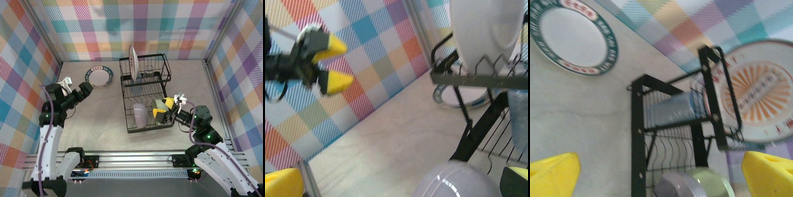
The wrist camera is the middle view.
The camera sees point (348, 26) at a depth of 77.7 cm.
Of the pair point (339, 44) and point (438, 130), the one farther out is point (438, 130).
The range from the camera to point (271, 116) is 69.0 cm.
From the viewpoint of this photo, point (296, 0) is 67.3 cm away.
Along the camera's viewing axis, point (424, 5) is 85.3 cm out.
From the look of it, point (356, 82) is 83.4 cm from the camera.
distance from point (438, 130) to point (348, 26) is roughly 51.7 cm
